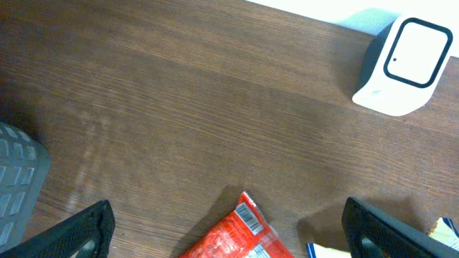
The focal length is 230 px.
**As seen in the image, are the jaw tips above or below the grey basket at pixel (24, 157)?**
below

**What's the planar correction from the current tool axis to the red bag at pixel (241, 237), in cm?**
right: 1.4 / down: 18.3

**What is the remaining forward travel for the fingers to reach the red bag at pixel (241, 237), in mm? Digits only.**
136

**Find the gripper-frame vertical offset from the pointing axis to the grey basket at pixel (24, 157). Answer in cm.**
down: 8.4

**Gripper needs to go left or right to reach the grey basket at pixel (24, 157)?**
left

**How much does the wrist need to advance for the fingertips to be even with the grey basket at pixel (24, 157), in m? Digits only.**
0.169

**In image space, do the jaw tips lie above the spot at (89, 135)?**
no

